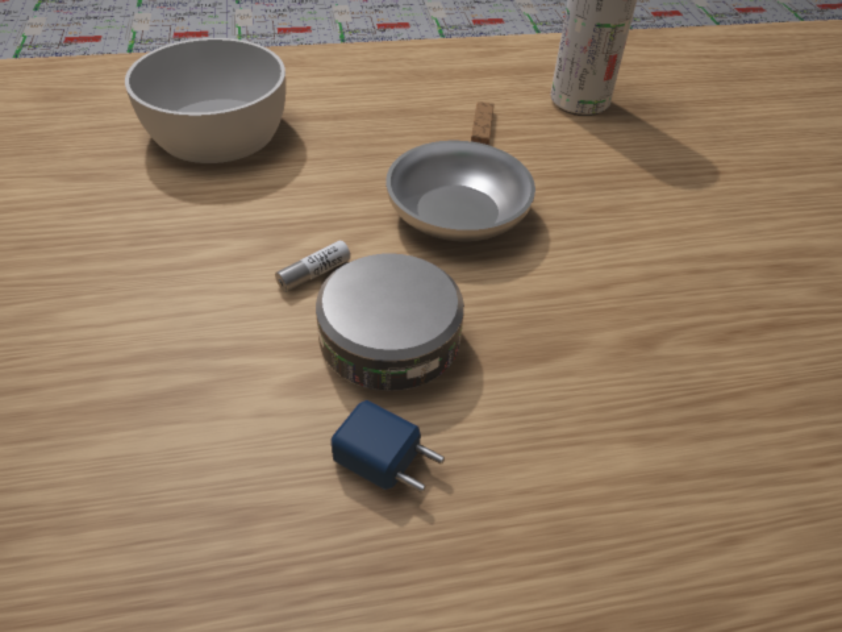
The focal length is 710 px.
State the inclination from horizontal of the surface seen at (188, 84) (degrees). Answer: 70
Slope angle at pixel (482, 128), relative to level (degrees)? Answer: 0
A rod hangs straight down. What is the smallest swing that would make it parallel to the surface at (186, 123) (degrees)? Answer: 2
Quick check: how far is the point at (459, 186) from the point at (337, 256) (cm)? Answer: 12
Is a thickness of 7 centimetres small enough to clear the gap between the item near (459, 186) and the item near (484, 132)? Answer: No.
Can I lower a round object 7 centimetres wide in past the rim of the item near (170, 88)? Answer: Yes.
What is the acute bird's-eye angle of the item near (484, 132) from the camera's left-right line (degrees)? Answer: 82
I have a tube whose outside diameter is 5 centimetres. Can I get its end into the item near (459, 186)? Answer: Yes.
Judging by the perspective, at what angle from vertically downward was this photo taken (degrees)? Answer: 43
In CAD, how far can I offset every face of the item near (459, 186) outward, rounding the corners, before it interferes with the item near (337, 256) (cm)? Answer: 4
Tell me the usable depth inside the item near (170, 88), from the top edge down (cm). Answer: 5
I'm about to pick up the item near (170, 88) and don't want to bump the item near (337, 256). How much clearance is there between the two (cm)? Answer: 13
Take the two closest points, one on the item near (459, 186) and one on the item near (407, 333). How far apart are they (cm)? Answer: 4
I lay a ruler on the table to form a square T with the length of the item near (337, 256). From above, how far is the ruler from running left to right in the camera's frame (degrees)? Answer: 47
